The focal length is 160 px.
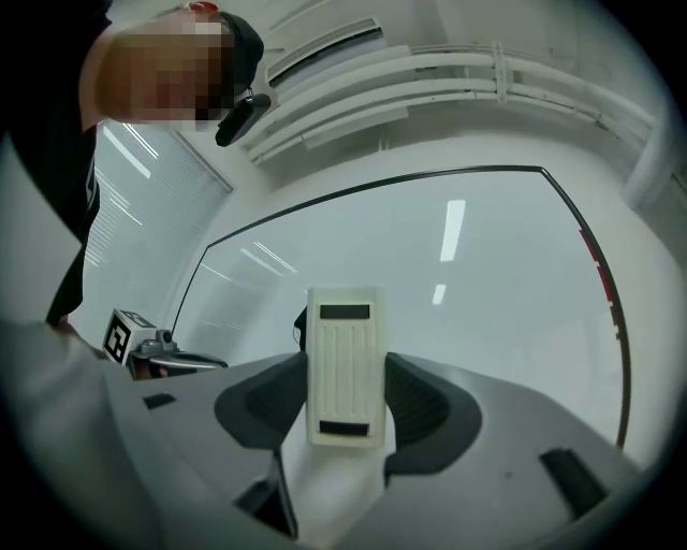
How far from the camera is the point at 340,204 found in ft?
1.139

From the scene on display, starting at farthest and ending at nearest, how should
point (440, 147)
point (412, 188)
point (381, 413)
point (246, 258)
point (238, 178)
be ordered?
1. point (238, 178)
2. point (440, 147)
3. point (246, 258)
4. point (412, 188)
5. point (381, 413)

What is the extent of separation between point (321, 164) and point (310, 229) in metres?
1.346

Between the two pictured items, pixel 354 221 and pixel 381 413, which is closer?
pixel 381 413

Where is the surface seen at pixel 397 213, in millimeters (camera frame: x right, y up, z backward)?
(93, 108, -266)

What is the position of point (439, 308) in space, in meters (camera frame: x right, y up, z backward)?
(0.111, -0.040, -0.171)

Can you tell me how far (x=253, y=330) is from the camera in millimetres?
273

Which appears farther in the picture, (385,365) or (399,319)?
(399,319)

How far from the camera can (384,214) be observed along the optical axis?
27.8 cm

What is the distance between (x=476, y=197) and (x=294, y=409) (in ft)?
1.176

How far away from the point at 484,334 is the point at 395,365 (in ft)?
0.451

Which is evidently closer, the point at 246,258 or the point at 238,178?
the point at 246,258

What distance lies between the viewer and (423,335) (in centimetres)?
16.5

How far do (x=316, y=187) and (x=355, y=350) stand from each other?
1.227 m

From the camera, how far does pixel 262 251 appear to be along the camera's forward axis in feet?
1.286

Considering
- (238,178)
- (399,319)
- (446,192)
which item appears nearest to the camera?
(399,319)

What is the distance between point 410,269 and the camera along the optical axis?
21.0 centimetres

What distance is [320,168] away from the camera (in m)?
1.285

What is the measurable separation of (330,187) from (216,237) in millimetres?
931

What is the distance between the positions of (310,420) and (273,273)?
29.2cm

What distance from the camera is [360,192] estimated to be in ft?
1.122

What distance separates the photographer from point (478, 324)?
14.4 cm

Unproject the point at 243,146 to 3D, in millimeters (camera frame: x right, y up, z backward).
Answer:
(-951, 1201, -1135)
